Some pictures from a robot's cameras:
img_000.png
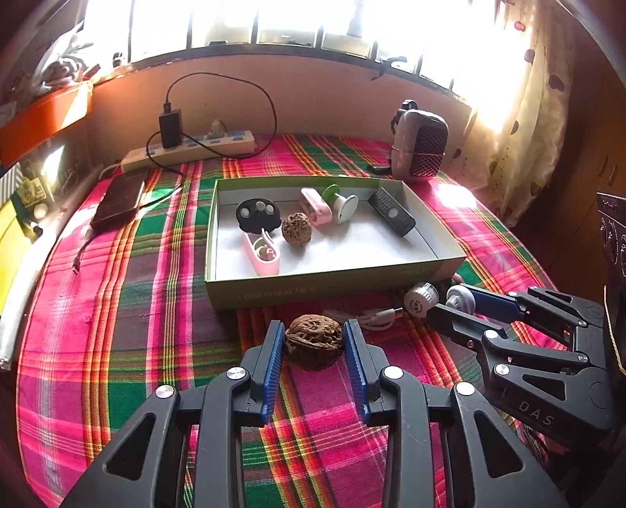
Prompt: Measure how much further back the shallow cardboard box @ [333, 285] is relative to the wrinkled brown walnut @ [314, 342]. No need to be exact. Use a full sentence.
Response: The depth offset of the shallow cardboard box @ [333, 285] relative to the wrinkled brown walnut @ [314, 342] is 3 inches.

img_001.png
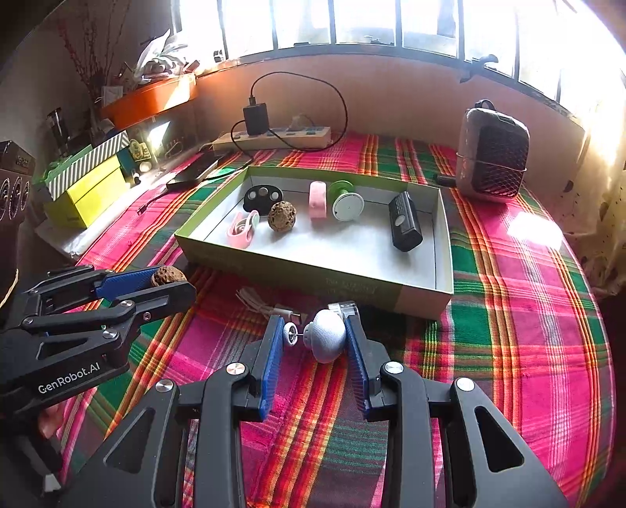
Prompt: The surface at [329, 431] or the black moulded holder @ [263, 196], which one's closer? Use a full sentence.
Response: Out of the black moulded holder @ [263, 196] and the surface at [329, 431], closest to the camera is the surface at [329, 431].

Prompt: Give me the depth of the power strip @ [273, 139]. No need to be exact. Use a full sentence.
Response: In camera coordinates, the power strip @ [273, 139] has a depth of 17 inches.

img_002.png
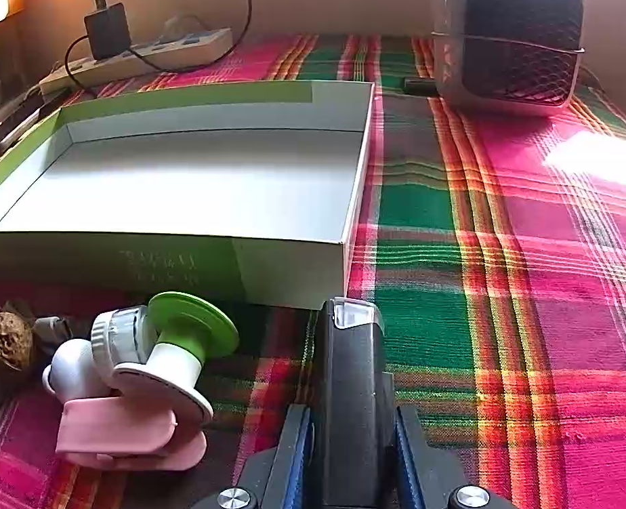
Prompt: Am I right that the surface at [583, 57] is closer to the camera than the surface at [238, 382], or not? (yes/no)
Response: No.

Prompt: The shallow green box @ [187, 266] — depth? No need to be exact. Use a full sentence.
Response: The camera depth at the shallow green box @ [187, 266] is 6 inches.

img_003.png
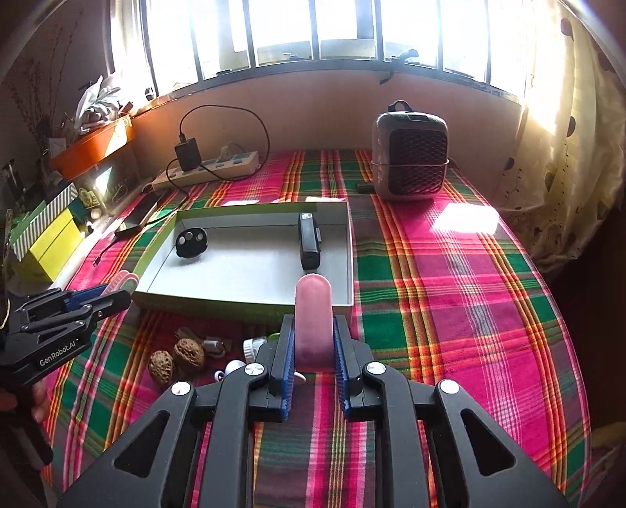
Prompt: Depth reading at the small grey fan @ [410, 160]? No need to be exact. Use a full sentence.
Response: In this image, the depth of the small grey fan @ [410, 160] is roughly 11 inches.

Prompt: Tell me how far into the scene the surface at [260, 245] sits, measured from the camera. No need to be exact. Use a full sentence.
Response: The camera is separated from the surface at [260, 245] by 11 inches.

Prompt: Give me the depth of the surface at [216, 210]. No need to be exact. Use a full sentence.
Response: Seen from the camera, the surface at [216, 210] lies at a depth of 12 inches.

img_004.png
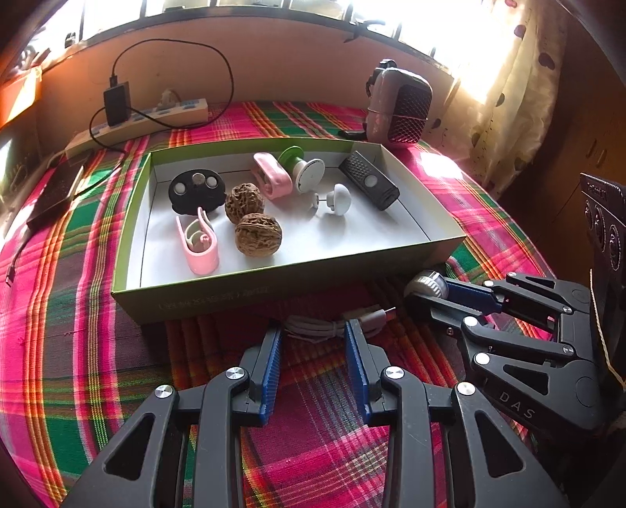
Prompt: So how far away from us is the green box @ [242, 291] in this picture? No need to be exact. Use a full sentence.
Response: The distance between the lens and the green box @ [242, 291] is 5 inches.

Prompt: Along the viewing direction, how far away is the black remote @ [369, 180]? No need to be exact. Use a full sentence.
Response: The black remote @ [369, 180] appears at a camera distance of 8 inches.

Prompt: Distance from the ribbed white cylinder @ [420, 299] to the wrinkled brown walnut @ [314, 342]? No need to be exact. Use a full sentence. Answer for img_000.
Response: The straight-line distance between the wrinkled brown walnut @ [314, 342] and the ribbed white cylinder @ [420, 299] is 5 inches.

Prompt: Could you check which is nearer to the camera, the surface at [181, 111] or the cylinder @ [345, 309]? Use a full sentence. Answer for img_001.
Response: Checking the surface at [181, 111] against the cylinder @ [345, 309], the one with less depth is the cylinder @ [345, 309].

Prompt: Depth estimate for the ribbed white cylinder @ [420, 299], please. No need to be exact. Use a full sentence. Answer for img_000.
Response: The distance from the camera to the ribbed white cylinder @ [420, 299] is 7 inches.

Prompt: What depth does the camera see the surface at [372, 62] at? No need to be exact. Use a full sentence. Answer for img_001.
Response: In camera coordinates, the surface at [372, 62] has a depth of 14 inches.

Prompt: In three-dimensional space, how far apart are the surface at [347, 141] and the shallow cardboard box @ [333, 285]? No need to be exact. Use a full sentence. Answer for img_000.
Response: The surface at [347, 141] and the shallow cardboard box @ [333, 285] sit about 18 inches from each other.

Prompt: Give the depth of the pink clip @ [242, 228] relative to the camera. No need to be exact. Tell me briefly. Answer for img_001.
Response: The camera depth at the pink clip @ [242, 228] is 9 inches.

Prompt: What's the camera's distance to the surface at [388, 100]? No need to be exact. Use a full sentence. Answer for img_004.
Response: From the lens, the surface at [388, 100] is about 10 inches away.

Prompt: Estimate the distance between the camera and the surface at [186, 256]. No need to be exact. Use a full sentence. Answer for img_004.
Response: The surface at [186, 256] lies at roughly 5 inches from the camera.

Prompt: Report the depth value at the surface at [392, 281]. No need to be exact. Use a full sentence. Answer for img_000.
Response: The camera is separated from the surface at [392, 281] by 8 inches.

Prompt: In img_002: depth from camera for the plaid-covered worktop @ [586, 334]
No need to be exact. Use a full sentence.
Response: The distance from the camera to the plaid-covered worktop @ [586, 334] is 6 inches.

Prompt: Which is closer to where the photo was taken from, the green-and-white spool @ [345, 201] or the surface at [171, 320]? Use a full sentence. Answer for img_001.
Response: Of the green-and-white spool @ [345, 201] and the surface at [171, 320], the shallower in depth is the surface at [171, 320].

